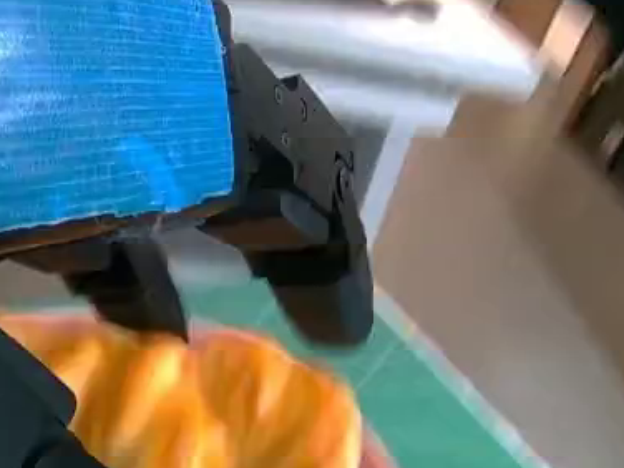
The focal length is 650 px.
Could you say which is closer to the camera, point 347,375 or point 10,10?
point 10,10

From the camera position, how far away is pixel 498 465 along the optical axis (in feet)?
1.258

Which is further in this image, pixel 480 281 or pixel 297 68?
pixel 480 281

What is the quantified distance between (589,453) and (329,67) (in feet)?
3.557

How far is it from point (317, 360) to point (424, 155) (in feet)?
7.846

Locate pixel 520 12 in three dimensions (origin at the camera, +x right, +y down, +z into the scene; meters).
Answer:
(1.063, -1.137, 3.648)

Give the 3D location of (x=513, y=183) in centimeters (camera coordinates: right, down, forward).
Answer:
(78.6, -19.2, 271.3)

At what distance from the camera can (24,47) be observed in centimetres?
6.1

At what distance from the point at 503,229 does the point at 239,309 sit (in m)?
2.025

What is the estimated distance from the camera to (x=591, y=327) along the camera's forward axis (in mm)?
1957

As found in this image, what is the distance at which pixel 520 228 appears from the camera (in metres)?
2.394

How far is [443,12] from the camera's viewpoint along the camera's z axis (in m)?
1.189

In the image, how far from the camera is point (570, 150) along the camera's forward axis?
313.4 centimetres

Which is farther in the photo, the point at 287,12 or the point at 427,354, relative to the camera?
the point at 287,12

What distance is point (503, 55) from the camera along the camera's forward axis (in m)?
1.022

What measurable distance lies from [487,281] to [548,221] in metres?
0.583

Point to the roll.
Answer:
(203, 455)

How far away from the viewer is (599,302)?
2084 mm
